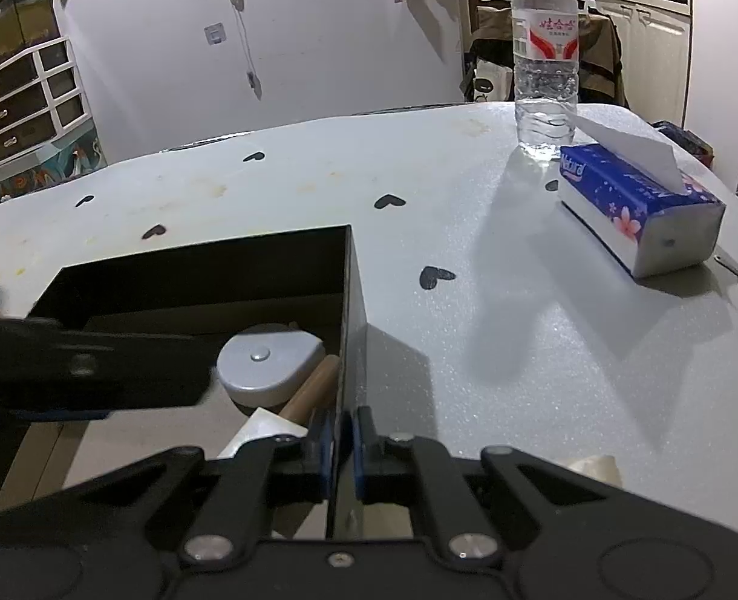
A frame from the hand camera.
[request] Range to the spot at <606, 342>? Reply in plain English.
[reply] It's about 9.4 inches away.
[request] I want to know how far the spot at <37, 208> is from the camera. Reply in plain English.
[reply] 21.8 inches from the camera.
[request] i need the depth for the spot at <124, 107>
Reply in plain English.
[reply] Close to 44.8 inches.
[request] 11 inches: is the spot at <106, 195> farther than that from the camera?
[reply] Yes.
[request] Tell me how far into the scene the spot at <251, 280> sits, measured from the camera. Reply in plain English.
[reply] Roughly 10.0 inches from the viewpoint.
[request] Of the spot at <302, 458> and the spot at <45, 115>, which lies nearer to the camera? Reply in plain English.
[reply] The spot at <302, 458> sits closer.
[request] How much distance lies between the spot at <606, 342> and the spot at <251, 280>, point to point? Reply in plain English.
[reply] 8.3 inches
